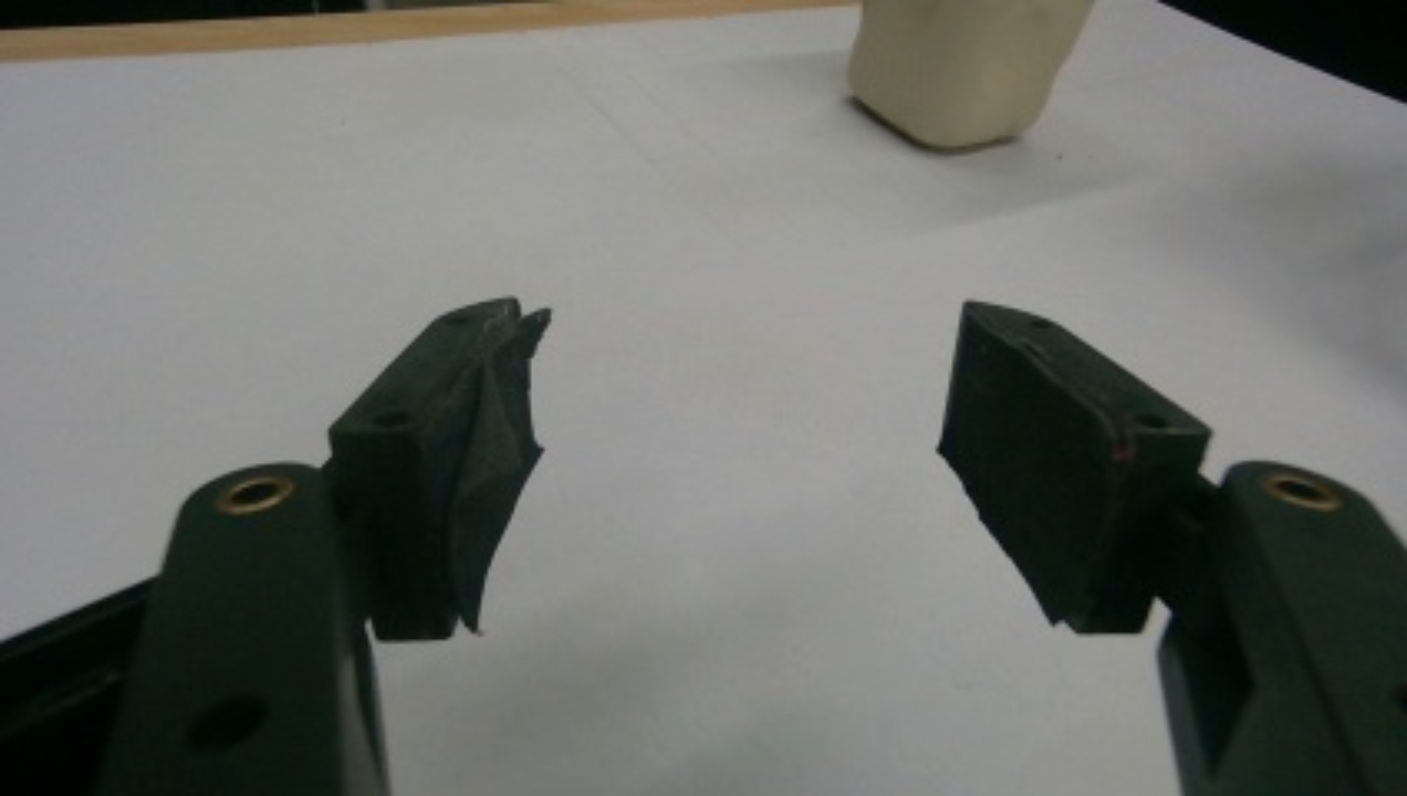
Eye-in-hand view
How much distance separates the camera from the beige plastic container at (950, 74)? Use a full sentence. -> The depth at the beige plastic container at (950, 74) is 31.2 cm.
